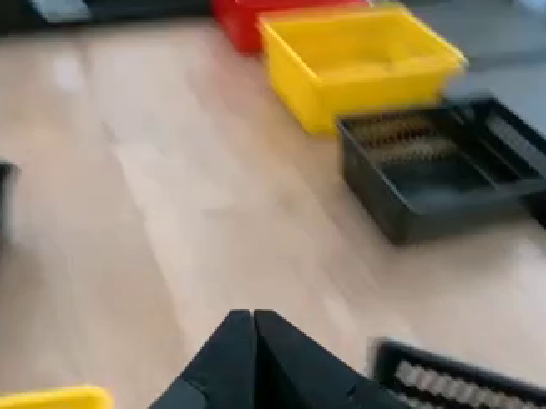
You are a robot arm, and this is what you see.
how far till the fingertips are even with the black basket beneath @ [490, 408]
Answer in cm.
12.8 cm.
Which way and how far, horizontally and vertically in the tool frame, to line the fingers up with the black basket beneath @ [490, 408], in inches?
5.4 in to the right; 4.7 in down.
